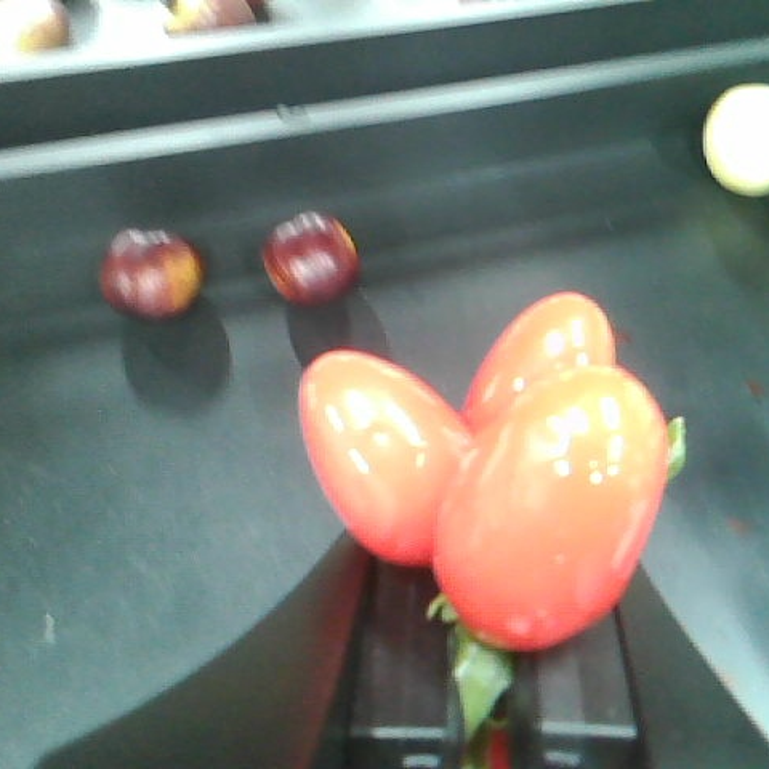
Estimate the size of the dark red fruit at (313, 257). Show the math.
Actual size ≈ 6.0 cm
Edge pixels: (272, 278), (350, 239)
Apparent size = sqrt((350 - 272)^2 + (278 - 239)^2) = 87 px
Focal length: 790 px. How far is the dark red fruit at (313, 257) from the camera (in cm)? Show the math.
Distance = focal length * actual size / apparent size = 790 * 6.0 / 87 = 54.5 cm
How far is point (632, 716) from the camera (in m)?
0.072
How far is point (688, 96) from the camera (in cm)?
69.7
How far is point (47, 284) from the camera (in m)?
0.579
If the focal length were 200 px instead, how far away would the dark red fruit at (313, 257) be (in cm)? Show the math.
Distance = focal length * actual size / apparent size = 200 * 6.0 / 87 = 13.8 cm
